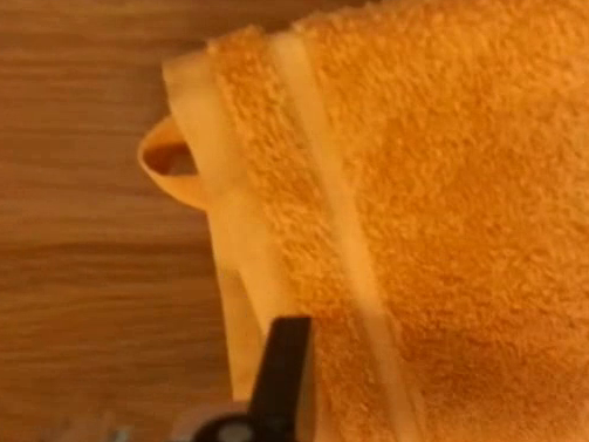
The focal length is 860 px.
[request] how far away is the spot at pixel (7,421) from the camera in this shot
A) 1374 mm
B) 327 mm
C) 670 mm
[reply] B
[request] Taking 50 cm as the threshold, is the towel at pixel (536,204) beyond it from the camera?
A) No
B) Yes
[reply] A
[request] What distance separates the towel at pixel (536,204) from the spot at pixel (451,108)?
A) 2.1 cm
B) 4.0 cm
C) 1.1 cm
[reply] B
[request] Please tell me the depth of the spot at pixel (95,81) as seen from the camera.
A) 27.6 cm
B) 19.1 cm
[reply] A
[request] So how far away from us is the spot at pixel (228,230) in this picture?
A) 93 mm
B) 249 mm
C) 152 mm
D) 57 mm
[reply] B
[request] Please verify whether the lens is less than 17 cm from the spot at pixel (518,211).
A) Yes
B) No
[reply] B
